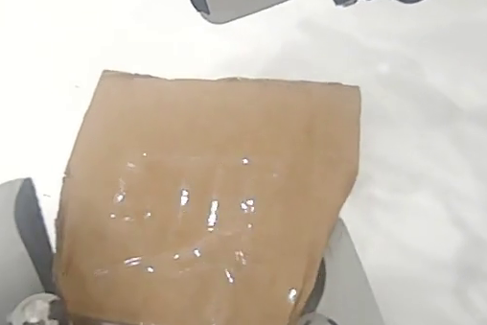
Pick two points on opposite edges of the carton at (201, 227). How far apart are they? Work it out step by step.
True span ≈ 6.8 cm
Edges: (59, 202), (323, 250)
Span in pixels = √((323 − 59)² + (250 − 202)²) = 268 px
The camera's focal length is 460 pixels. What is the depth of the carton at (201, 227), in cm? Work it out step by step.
Distance = focal length × true span ÷ span in pixels = 460 × 6.8 ÷ 268 = 11.7 cm
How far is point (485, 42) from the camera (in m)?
0.258
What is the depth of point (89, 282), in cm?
11.0
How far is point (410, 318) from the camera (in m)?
0.181
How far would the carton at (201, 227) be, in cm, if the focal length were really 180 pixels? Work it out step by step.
Distance = focal length × true span ÷ span in pixels = 180 × 6.8 ÷ 268 = 4.6 cm
